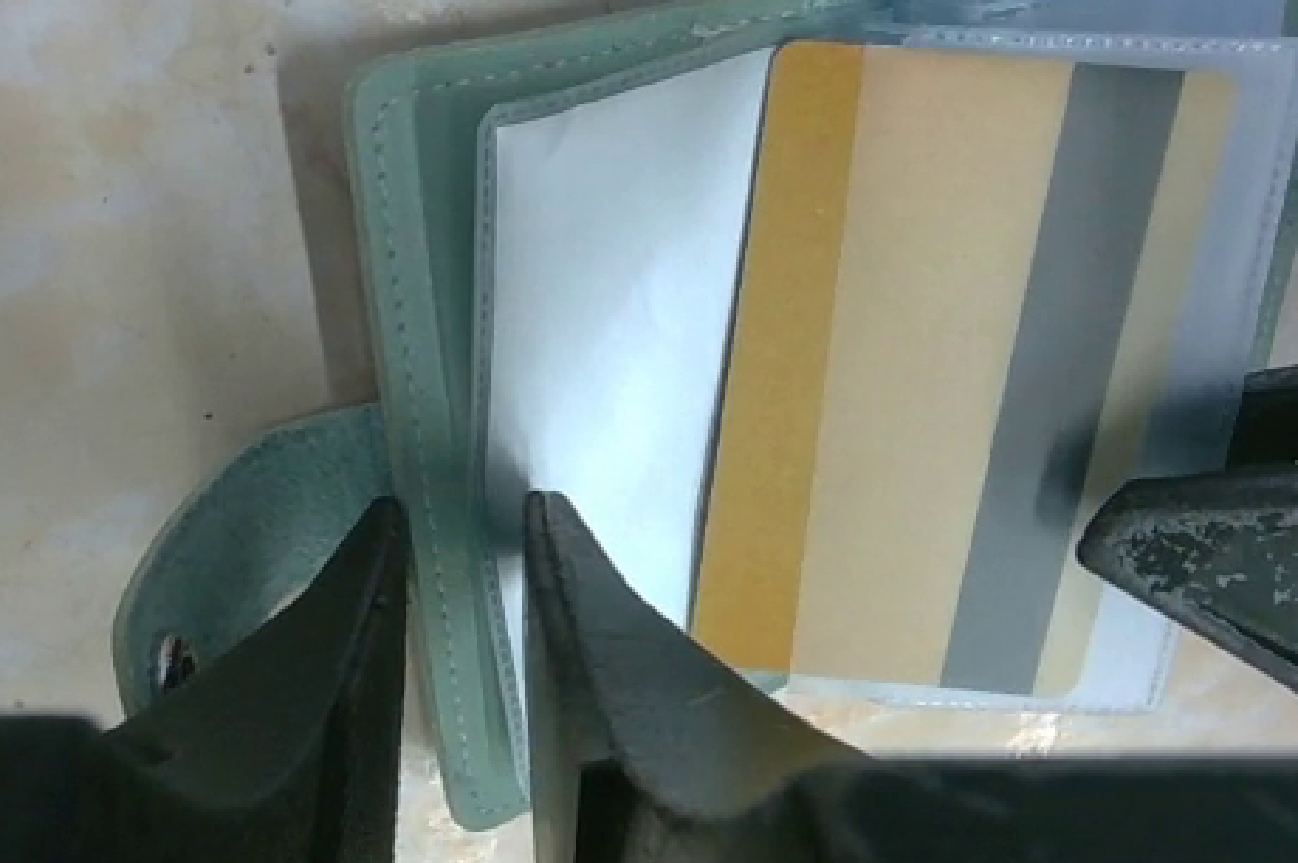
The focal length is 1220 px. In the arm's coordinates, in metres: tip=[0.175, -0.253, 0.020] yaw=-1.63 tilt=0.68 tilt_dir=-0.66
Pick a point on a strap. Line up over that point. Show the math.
Strap: at (255, 531)
Going straight down, the gripper lands at: (459, 510)
Offset right in the image ~ -0.024 m
Offset up in the image ~ 0.000 m
Image right, in the arm's axes = (cos(yaw), sin(yaw)) = (cos(-1.63), sin(-1.63)) = (-0.059, -0.998)
Image up, in the arm's axes = (-sin(yaw), cos(yaw)) = (0.998, -0.059)
Move = offset right * image right + offset up * image up = -0.024 * (-0.059, -0.998) + 0.000 * (0.998, -0.059) = (0.001, 0.024) m
Goal = tip + move = (0.175, -0.253) + (0.001, 0.024) = (0.176, -0.229) m
Distance to move = sqrt(0.001**2 + 0.024**2) = 0.024 m
Lined up to begin with (within 0.02 m)? 0.024 >= 0.02, so no
